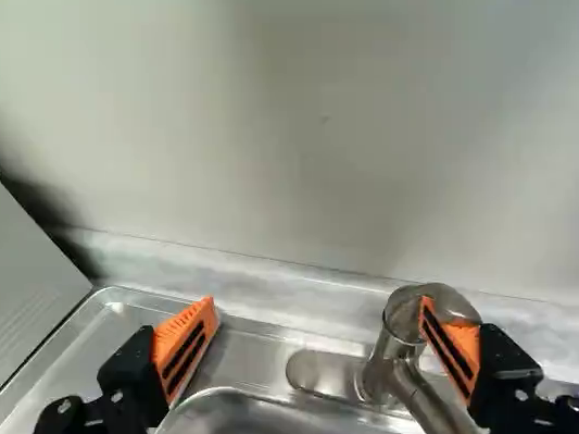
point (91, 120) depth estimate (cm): 32.9
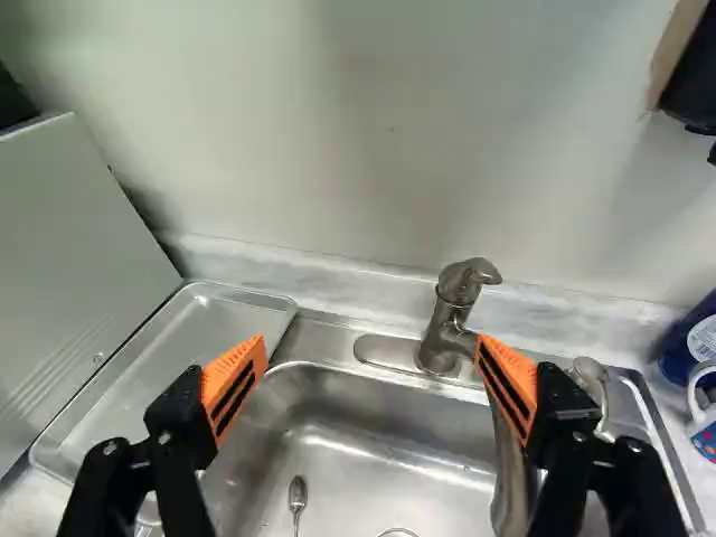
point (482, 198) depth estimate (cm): 33.9
